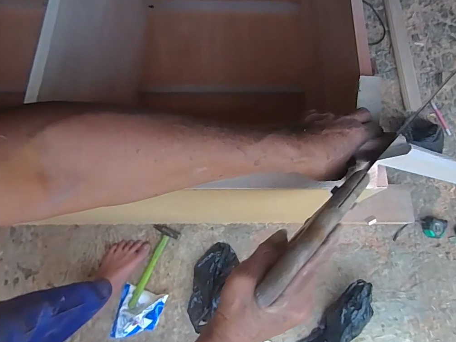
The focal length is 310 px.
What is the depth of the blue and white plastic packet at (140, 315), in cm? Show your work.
Edges: (132, 284), (116, 339)
Actual size ≈ 16.6 cm
Size in pixels = √((132 − 116)² + (339 − 284)²) = 57 px
Depth = focal length × actual size / size in pixels = 310 × 16.6 / 57 = 90.3 cm
